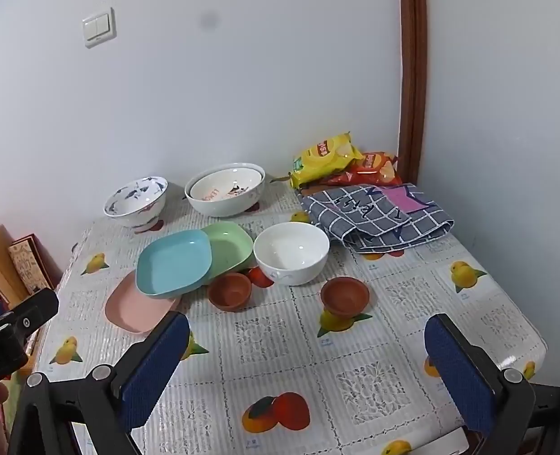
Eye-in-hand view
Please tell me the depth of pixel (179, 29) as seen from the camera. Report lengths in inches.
19.9 in.
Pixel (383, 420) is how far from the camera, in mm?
255 mm.
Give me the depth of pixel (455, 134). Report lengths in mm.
568 mm.
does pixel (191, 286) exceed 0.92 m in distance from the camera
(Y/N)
N.
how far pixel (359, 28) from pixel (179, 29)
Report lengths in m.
0.451 m.
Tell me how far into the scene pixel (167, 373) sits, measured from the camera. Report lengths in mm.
89 mm.
